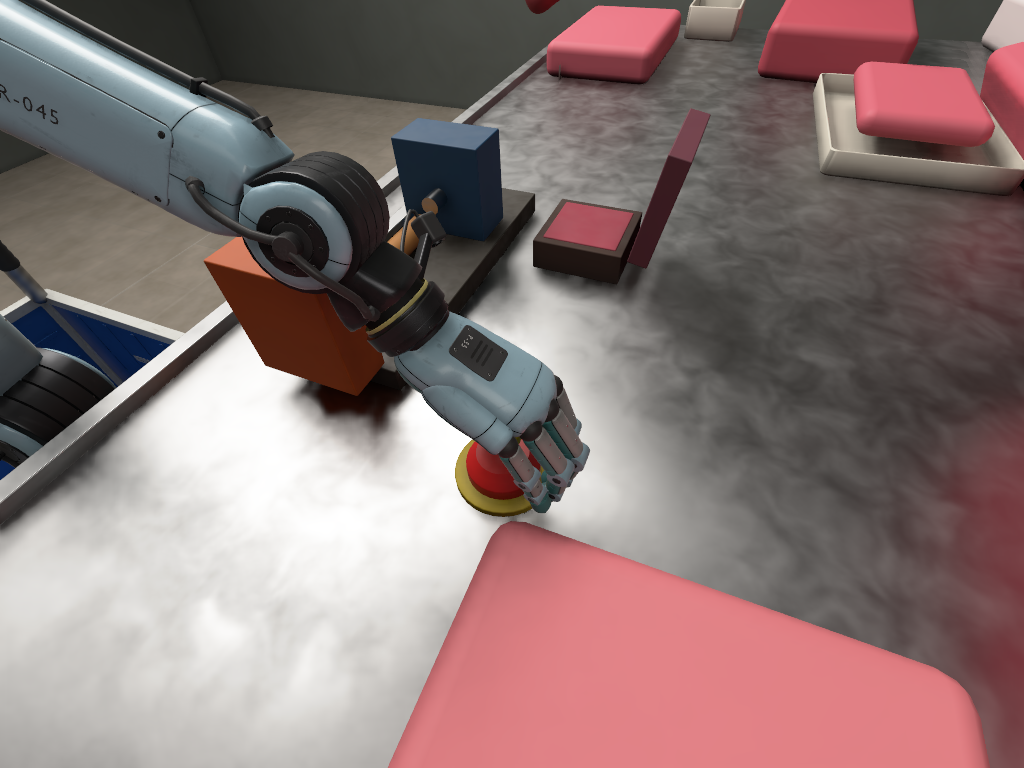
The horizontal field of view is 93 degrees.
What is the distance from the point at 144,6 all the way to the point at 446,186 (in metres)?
4.63

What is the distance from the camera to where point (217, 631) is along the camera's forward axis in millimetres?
435

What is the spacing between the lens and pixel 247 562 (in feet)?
1.56

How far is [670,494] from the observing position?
510 millimetres

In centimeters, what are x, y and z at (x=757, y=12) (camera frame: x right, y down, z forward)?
(131.7, -199.3, 260.6)

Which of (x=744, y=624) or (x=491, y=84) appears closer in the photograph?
(x=744, y=624)

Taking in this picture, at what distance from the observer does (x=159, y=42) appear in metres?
3.76

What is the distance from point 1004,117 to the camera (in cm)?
95.4

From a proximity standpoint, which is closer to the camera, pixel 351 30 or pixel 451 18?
pixel 451 18

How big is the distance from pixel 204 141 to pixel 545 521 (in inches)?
16.17

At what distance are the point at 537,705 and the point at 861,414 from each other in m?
0.50

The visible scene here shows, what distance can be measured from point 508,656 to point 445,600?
13.6 cm

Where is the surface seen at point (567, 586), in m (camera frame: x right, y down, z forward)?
(0.040, 0.147, 0.353)

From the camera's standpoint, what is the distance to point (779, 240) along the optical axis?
0.82m

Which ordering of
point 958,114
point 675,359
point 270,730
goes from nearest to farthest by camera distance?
point 270,730
point 675,359
point 958,114

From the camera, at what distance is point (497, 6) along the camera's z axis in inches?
120.58

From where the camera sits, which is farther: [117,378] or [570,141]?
[117,378]

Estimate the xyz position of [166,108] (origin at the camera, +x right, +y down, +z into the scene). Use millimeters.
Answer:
(-196, -156, 276)

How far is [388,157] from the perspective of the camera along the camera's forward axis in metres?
3.10

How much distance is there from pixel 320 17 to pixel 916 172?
4.11 meters

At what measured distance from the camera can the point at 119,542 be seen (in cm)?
49.5

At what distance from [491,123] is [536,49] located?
8.132 ft

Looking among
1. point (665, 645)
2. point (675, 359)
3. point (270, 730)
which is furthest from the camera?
point (675, 359)
